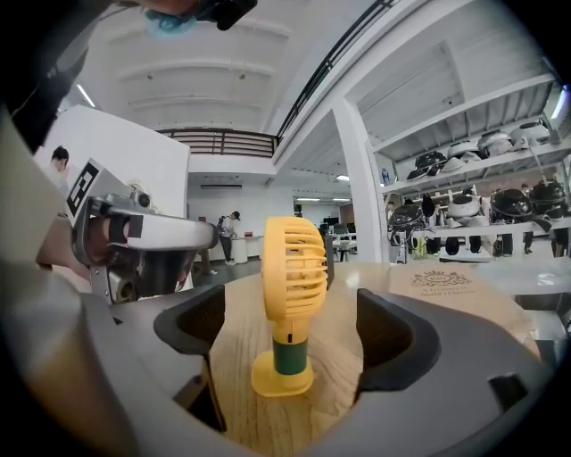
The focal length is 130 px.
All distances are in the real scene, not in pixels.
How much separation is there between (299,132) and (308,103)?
1.804 ft

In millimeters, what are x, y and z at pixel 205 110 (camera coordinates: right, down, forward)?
(-3411, -4813, 4216)

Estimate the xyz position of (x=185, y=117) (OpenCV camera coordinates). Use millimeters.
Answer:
(-4492, -4731, 4228)

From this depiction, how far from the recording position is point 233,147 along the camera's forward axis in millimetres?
3201

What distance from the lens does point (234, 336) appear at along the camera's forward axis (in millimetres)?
148

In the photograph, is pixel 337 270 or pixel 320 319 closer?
pixel 320 319

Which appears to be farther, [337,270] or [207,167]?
[207,167]

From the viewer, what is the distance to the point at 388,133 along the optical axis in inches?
80.32

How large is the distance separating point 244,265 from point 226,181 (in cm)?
255.7

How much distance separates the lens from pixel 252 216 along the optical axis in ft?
14.309

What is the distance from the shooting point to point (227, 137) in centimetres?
315.8

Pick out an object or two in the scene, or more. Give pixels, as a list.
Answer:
- fan (293, 269)

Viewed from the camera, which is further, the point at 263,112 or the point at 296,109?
the point at 263,112

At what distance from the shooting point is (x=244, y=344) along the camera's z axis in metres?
0.136

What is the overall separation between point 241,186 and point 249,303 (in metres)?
4.026

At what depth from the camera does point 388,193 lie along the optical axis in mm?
1103

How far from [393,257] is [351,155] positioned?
1216 millimetres

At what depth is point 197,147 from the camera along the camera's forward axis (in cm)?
285.1
